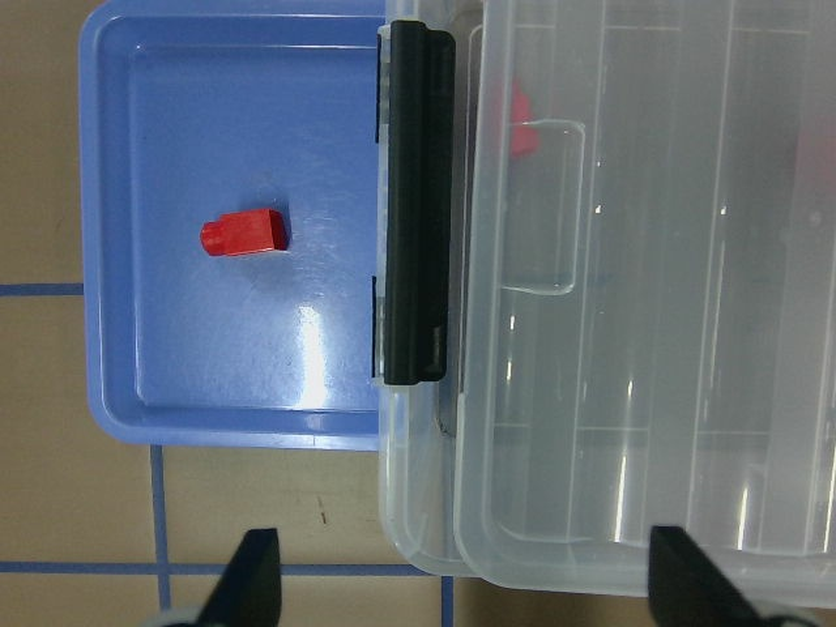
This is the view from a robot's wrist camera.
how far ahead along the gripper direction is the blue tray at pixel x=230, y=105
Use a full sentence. In the gripper's forward direction, the gap from the tips to the blue tray at pixel x=230, y=105 measures 13.0 in.
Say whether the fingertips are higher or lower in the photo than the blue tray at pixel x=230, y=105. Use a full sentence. The fingertips are lower in the photo.
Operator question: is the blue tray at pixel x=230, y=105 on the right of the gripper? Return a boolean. false
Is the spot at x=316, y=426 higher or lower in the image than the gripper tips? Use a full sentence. In the image, the spot at x=316, y=426 appears higher than the gripper tips.
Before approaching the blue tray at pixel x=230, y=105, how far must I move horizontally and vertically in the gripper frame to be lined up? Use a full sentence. To line the gripper up with the blue tray at pixel x=230, y=105 in its own frame, it should move 6.3 in left and 7.4 in up.
